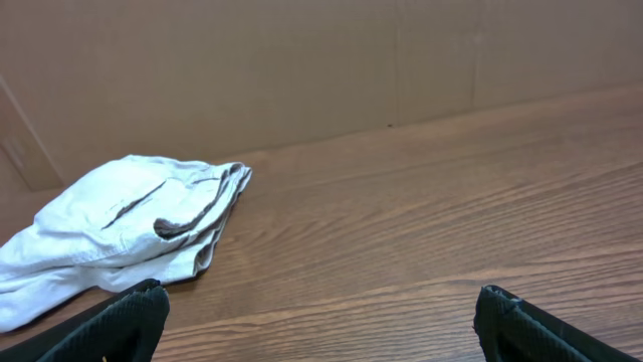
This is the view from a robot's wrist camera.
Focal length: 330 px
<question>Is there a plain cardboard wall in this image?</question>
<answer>yes</answer>
